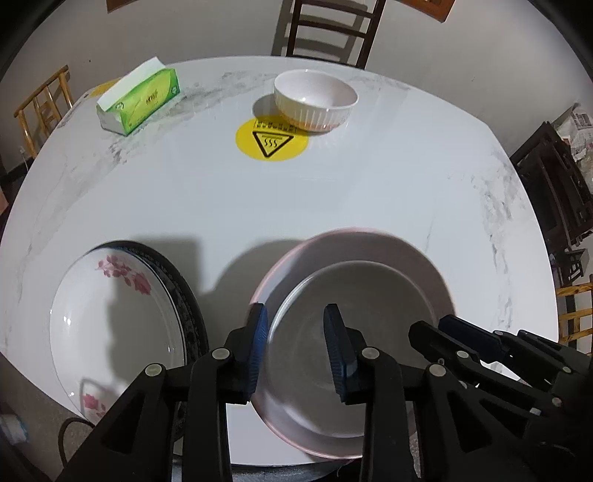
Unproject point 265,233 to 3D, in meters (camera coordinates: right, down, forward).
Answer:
(-0.030, -0.018, 0.226)

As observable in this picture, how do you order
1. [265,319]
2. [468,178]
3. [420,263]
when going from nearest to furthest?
[265,319], [420,263], [468,178]

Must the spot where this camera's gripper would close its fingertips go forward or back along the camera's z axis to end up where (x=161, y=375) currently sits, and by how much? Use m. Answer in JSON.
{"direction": "back", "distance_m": 0.068}

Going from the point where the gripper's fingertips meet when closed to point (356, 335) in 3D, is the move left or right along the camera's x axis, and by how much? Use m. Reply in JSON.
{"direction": "right", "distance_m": 0.027}

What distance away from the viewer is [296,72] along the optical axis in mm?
257

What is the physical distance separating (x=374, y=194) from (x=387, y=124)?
17.9 centimetres

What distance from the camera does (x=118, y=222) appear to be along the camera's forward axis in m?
0.209

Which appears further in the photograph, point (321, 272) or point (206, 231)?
point (206, 231)

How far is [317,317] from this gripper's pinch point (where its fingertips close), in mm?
25

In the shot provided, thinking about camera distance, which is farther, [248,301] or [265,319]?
[248,301]

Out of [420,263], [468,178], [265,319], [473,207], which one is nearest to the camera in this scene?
[265,319]

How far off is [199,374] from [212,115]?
1.134 ft

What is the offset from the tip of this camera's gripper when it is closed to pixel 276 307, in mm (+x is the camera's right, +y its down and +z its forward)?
(-11, -1, 6)

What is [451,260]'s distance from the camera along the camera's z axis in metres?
0.247

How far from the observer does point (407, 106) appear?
0.377 metres

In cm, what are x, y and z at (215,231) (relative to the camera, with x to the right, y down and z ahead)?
(-8.1, -2.1, 22.0)

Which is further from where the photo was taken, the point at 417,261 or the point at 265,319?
the point at 417,261

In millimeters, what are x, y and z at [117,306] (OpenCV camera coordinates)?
(-173, 53, 168)

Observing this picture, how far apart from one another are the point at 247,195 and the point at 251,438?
247mm

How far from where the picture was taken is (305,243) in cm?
13.5

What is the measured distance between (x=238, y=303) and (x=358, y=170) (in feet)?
0.711

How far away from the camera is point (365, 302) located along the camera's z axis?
15.3cm

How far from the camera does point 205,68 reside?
349 mm

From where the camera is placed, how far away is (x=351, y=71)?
1.334 feet

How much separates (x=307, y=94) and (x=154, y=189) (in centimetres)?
25.9

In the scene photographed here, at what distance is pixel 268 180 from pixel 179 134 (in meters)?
0.161

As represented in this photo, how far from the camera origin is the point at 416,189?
280mm
